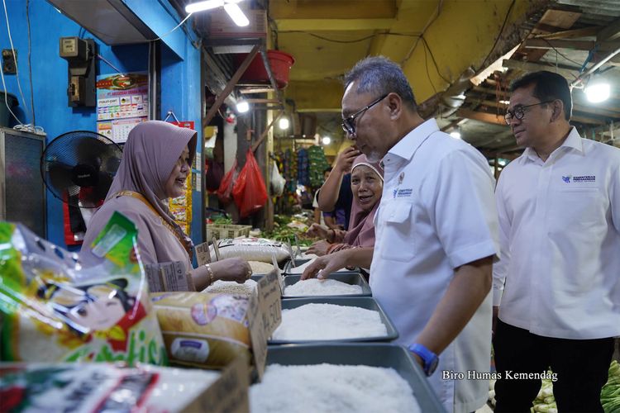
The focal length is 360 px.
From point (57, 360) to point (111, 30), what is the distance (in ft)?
10.6

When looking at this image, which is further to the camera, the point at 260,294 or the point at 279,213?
the point at 279,213

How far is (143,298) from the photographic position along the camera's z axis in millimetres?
658

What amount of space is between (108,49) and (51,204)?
1.58 meters

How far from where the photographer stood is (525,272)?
2043mm

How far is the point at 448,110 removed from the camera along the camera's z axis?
20.5 feet

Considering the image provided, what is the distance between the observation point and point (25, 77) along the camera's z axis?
3498mm

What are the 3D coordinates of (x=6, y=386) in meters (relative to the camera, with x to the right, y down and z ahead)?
(-0.36, 0.21, 0.43)

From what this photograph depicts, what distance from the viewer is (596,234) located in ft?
6.19

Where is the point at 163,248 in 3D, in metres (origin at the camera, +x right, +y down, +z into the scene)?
(-0.69, 0.20, 1.69)

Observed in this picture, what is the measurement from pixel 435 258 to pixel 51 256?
108 cm

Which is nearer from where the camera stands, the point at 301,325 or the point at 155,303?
the point at 155,303

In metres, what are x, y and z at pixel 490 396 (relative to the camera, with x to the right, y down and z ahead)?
(1.49, 1.58, 2.97)

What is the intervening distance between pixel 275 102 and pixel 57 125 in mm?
2890

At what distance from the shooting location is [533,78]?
6.91ft

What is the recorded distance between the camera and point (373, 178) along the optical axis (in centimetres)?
240

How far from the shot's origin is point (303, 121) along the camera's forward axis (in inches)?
467

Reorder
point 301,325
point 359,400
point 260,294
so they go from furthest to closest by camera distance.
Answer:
1. point 301,325
2. point 260,294
3. point 359,400

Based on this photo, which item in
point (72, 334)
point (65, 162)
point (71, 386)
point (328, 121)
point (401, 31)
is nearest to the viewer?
point (71, 386)

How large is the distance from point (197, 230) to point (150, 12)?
2068 millimetres

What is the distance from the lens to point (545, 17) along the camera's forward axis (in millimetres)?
3168

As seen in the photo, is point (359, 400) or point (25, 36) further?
point (25, 36)

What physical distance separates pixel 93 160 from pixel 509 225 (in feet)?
9.50
